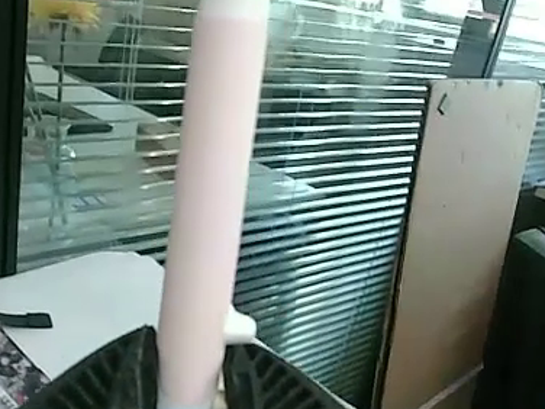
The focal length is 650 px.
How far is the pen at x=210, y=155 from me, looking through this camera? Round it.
Approx. 12 centimetres

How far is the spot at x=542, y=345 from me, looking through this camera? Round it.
Approx. 61 centimetres

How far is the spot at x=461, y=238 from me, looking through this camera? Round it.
Approx. 126 centimetres

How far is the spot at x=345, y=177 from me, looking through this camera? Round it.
Approx. 112 centimetres

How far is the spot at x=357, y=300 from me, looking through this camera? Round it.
Approx. 126 centimetres

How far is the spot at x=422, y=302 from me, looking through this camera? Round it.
Approx. 122 centimetres

